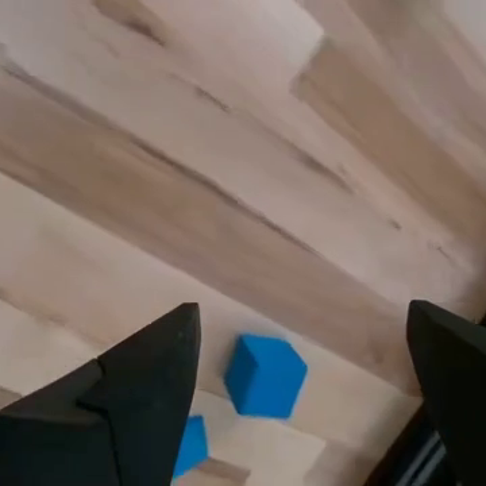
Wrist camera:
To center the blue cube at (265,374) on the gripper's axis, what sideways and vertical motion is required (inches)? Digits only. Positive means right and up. -0.5, -3.1
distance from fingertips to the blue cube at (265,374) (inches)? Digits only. 4.5
